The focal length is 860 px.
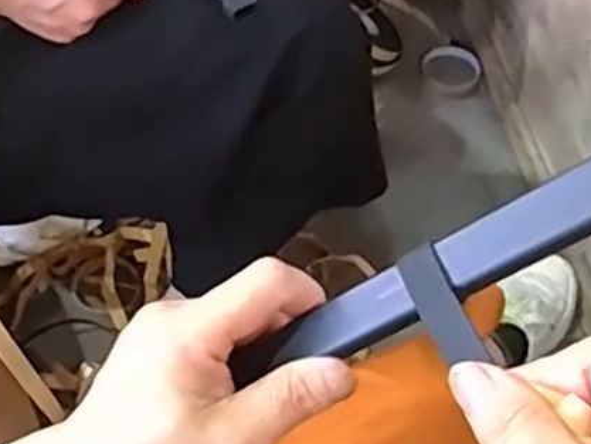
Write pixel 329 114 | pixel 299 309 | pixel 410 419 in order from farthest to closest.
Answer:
pixel 329 114 > pixel 410 419 > pixel 299 309

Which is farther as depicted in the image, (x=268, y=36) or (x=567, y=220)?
(x=268, y=36)

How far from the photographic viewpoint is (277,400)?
29.9cm

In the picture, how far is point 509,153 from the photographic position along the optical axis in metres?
1.125

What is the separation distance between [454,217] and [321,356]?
862 millimetres

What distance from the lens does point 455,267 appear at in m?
0.285

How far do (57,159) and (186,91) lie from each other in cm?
11.9

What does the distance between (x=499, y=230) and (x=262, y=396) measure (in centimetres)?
9.9

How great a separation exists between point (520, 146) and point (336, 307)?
2.757 ft

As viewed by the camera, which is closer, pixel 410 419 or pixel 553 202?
pixel 553 202

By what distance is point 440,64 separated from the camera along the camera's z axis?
47.31 inches

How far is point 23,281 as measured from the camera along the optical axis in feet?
3.278

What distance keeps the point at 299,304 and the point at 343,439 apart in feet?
0.767

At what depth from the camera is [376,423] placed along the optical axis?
1.698 feet

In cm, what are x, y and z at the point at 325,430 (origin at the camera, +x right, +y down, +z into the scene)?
(1.8, 12.8, 52.9)

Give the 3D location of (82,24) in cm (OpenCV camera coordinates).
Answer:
(-15.2, -14.1, 60.6)

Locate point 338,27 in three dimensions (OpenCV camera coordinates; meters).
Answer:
(0.031, -0.142, 0.628)

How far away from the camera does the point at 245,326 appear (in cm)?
29.9

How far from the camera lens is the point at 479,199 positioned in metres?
1.127

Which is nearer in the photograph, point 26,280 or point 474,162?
point 26,280

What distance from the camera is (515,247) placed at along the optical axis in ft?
0.906

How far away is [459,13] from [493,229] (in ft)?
3.459

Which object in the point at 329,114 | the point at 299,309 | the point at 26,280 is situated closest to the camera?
the point at 299,309
